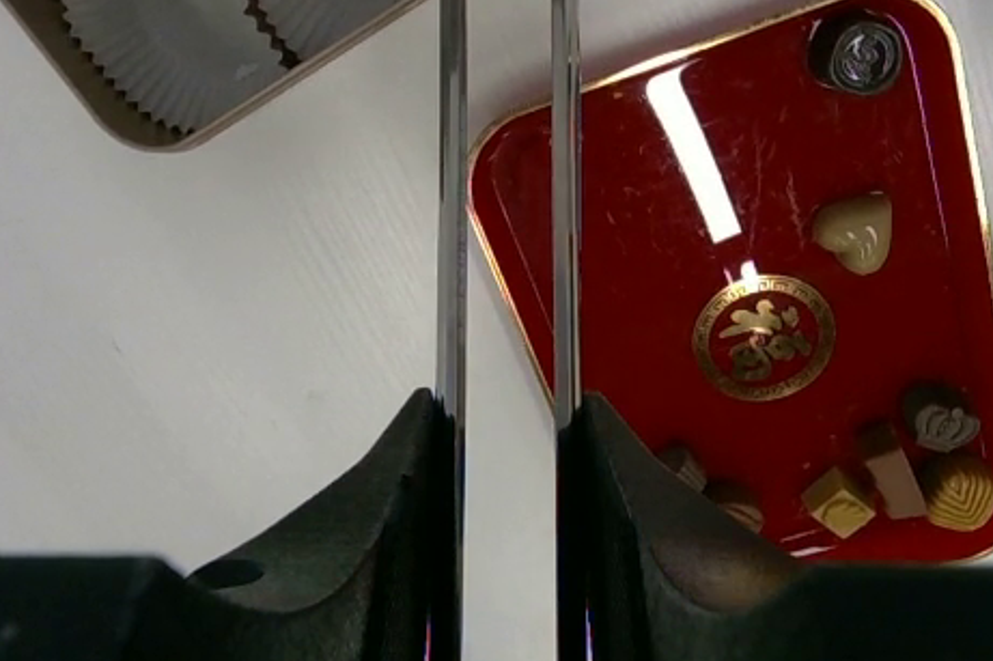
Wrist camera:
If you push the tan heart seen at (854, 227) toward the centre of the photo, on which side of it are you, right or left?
right
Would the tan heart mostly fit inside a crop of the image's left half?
no
